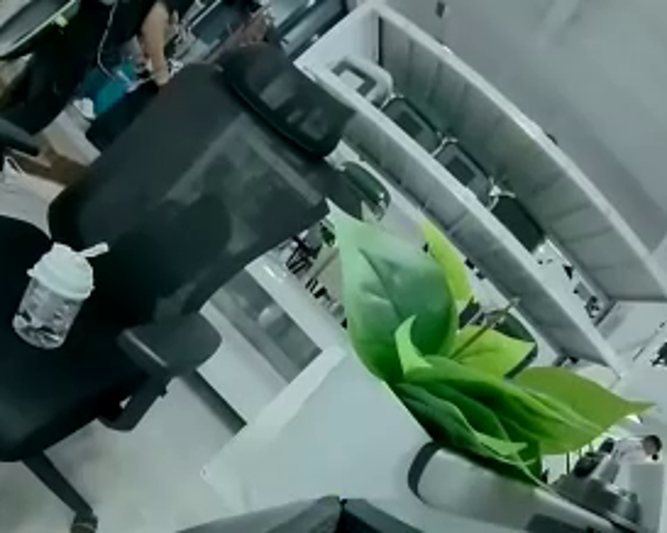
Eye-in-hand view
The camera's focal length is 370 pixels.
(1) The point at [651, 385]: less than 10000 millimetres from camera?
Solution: yes
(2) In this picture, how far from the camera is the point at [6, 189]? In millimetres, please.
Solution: Approximately 1680 millimetres.
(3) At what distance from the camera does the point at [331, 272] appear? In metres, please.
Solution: Somewhere near 3.517 metres.
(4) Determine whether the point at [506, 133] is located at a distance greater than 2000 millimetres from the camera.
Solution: no
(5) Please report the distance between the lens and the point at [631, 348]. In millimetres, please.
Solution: I'd say 1495 millimetres.
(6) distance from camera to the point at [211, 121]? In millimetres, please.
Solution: Close to 852 millimetres.
